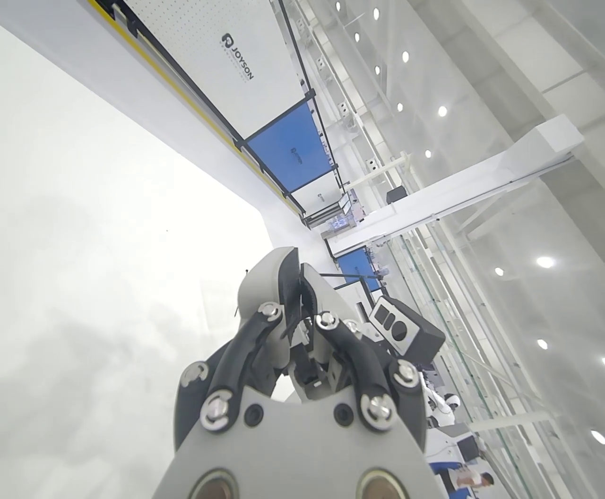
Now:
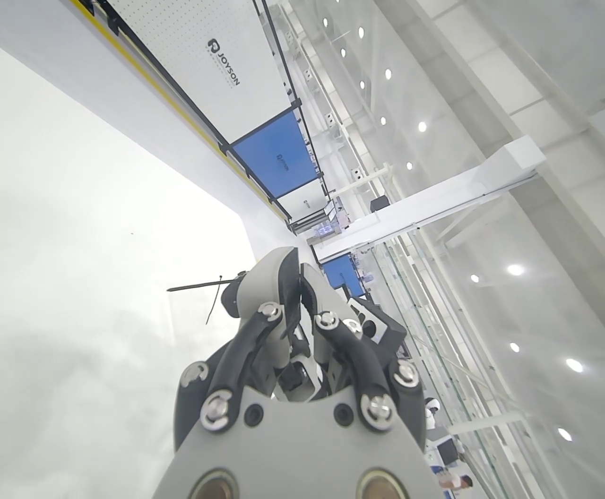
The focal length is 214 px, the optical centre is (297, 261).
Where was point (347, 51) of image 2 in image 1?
[361, 35]
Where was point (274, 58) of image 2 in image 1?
[287, 48]
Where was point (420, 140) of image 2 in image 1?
[440, 126]
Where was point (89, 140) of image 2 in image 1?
[120, 141]
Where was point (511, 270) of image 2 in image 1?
[540, 262]
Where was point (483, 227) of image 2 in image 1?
[509, 217]
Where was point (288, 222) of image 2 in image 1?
[302, 216]
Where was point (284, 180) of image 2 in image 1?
[298, 174]
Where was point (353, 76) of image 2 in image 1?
[368, 61]
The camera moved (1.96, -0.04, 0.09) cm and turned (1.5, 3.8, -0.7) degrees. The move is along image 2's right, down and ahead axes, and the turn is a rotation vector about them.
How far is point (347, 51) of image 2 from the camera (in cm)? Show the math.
In image 1: (361, 35)
Lens distortion: too large to triangulate
Estimated depth ≈ 470.1 cm
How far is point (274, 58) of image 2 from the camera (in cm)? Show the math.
In image 1: (287, 48)
Lens distortion: small
With the camera's turn undone = (287, 48) rotated by (-1.5, -3.8, 0.7) degrees = (276, 58)
Parallax in x = 276 − 274 = 2 px, too small to triangulate
Estimated depth ≈ 166.6 cm
